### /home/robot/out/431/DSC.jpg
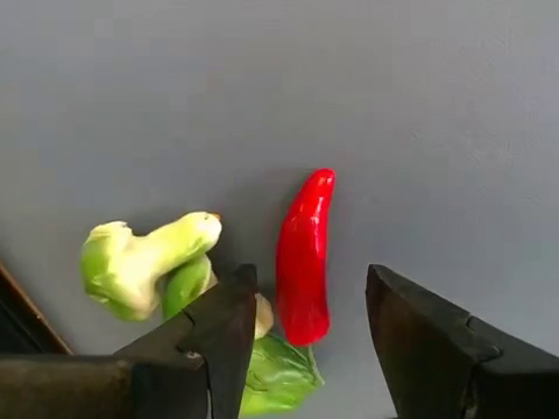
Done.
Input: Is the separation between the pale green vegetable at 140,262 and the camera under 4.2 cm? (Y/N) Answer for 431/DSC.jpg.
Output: N
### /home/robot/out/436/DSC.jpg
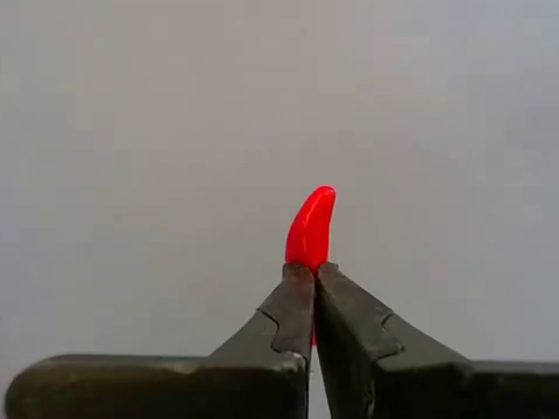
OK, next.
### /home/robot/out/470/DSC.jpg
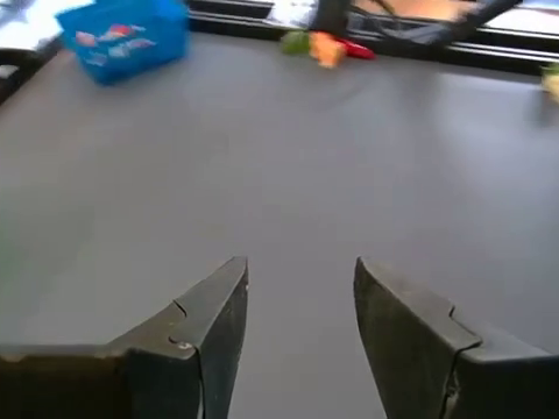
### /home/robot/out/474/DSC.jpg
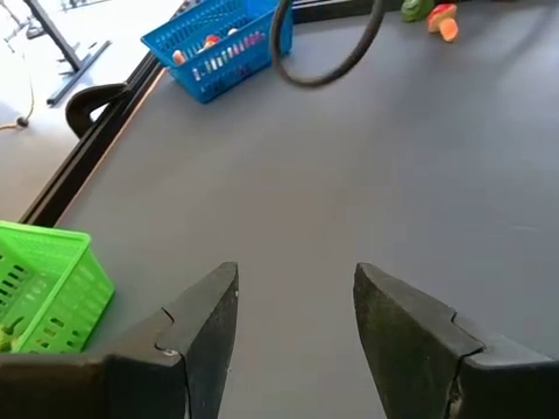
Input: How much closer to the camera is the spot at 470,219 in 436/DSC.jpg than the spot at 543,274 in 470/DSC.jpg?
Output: 7.1 cm
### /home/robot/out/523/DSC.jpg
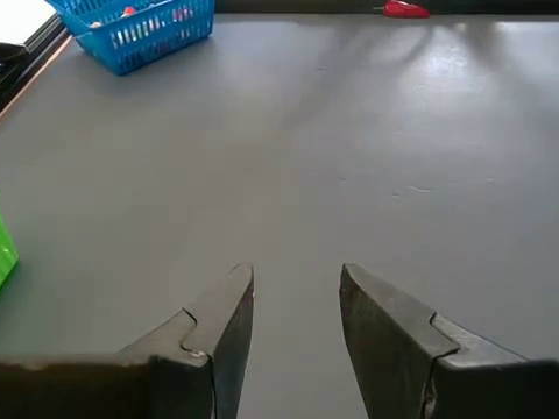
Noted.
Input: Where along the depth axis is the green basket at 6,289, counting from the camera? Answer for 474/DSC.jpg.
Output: 29.1 cm
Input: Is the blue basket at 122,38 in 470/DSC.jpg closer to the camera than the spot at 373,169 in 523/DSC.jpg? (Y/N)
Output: N
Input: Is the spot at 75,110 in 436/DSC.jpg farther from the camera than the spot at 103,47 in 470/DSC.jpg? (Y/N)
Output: N
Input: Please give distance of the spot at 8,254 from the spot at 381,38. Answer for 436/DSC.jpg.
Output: 23.3 cm
